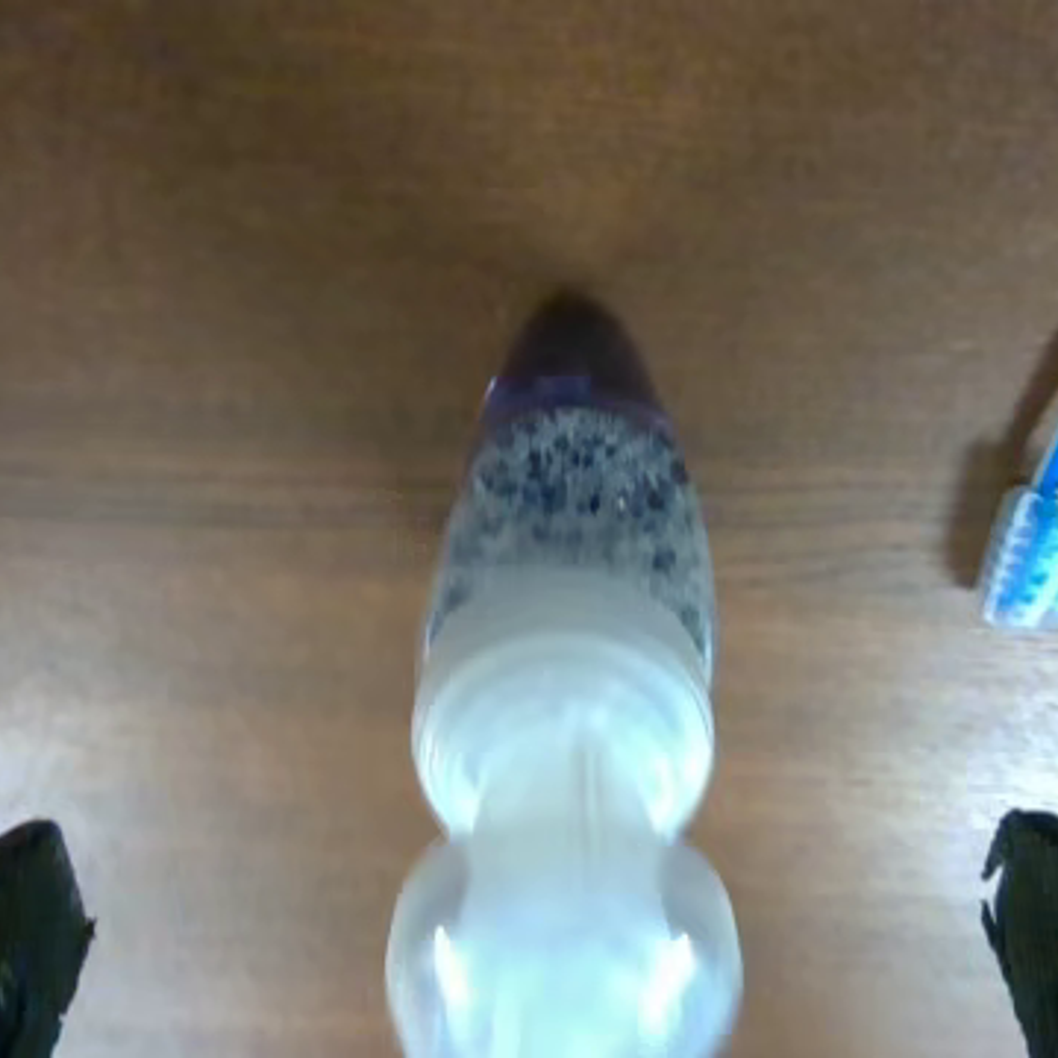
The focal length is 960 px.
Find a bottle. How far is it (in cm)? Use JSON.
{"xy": [559, 938], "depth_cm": 9.1}
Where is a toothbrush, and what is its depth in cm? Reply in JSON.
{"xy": [1050, 524], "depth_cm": 23.4}
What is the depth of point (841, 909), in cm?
29.5
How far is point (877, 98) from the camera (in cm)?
21.3
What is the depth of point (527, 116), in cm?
21.5
